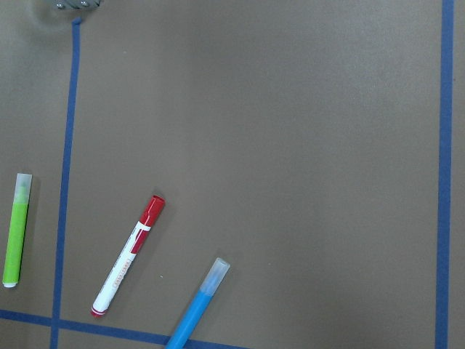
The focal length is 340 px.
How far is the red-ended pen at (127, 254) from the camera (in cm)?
36.2
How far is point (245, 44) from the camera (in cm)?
35.7
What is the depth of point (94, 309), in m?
0.356
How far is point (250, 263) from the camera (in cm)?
33.7
